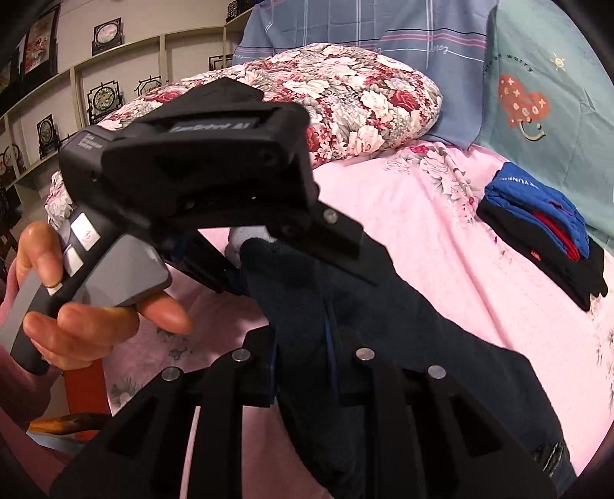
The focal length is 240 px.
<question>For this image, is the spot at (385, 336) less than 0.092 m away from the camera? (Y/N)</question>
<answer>N</answer>
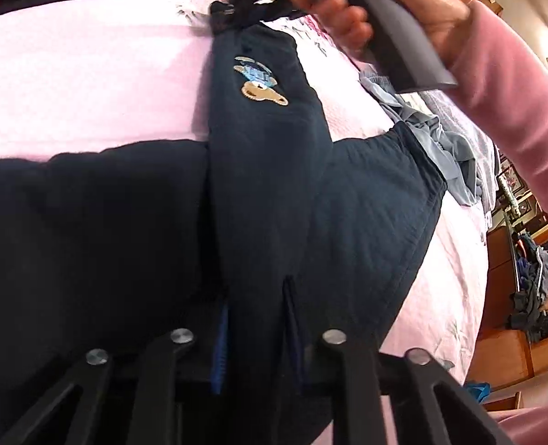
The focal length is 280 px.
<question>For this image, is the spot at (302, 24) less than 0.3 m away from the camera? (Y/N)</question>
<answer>N</answer>
